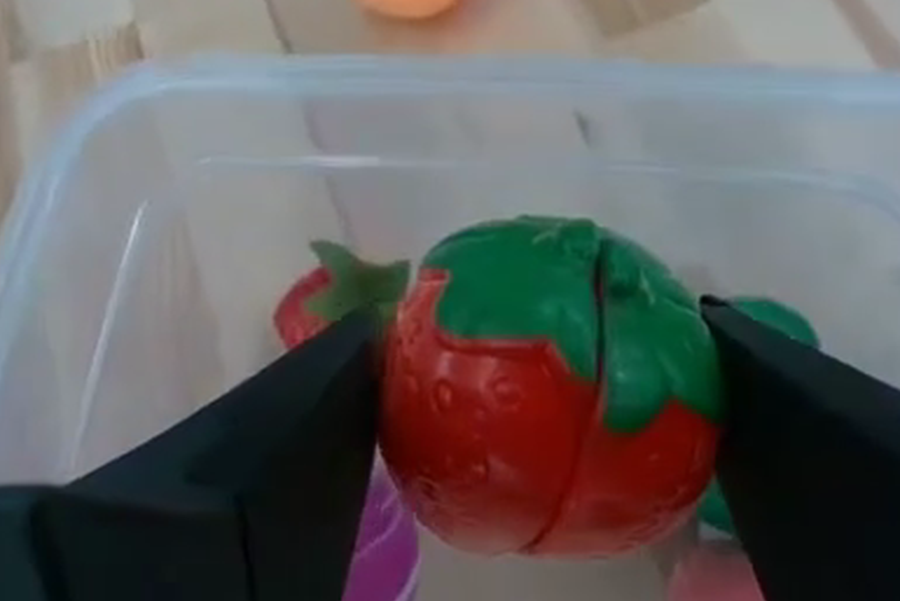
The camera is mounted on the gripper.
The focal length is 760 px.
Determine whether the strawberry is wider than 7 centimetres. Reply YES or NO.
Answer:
NO
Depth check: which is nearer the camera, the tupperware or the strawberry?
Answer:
the strawberry
